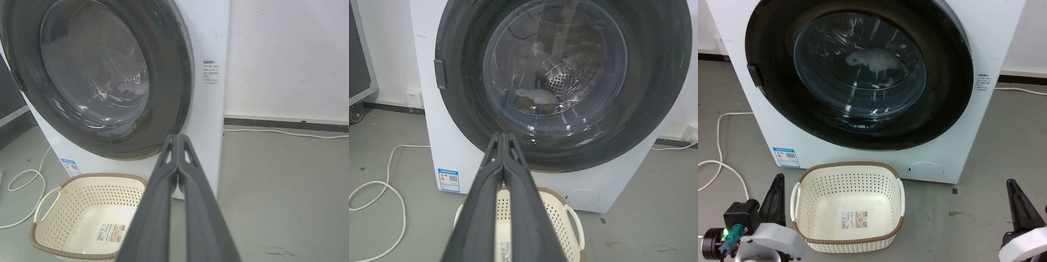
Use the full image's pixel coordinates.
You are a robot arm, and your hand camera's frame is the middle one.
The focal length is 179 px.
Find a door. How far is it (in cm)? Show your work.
Location: (652, 91)
Endpoints: (437, 86), (681, 86)
Size in pixels = 681 - 437 = 244 px
Real size ~ 48.5 cm
Distance = focal length * real size / size in pixels = 179 * 48.5 / 244 = 35.6 cm
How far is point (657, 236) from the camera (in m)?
0.588
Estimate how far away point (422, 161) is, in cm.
80.1
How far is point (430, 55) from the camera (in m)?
0.390
